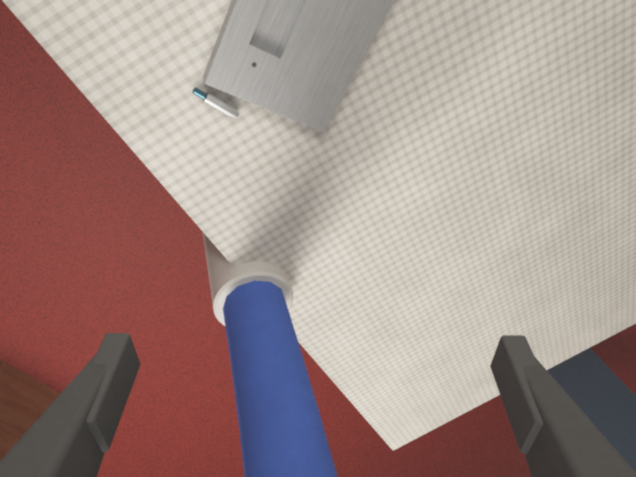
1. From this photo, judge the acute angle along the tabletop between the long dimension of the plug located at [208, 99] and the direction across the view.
38°
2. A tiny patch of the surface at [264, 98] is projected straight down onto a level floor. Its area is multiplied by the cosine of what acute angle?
0°
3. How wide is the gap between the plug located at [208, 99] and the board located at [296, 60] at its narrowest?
0.9 centimetres
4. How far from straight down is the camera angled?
40°
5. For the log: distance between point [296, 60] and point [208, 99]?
7.9 centimetres
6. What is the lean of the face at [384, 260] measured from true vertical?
90°
